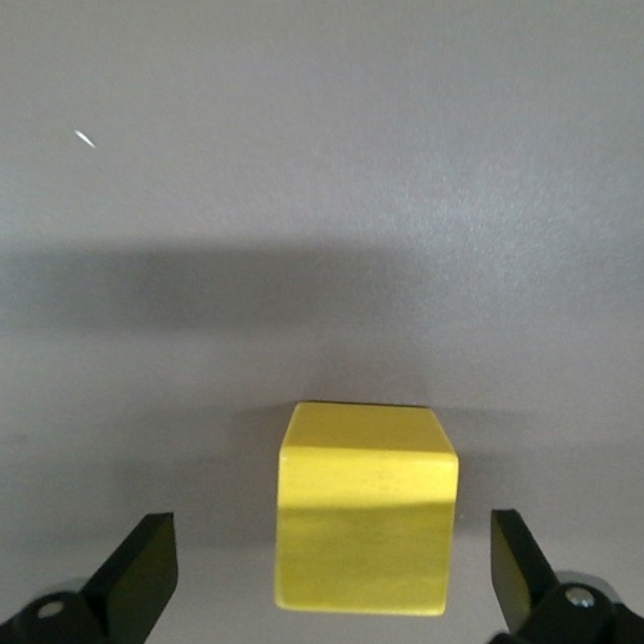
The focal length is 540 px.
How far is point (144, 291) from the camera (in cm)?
18.3
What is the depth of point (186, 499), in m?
0.19
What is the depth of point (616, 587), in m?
0.20
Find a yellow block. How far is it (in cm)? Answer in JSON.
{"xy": [367, 470], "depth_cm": 14.7}
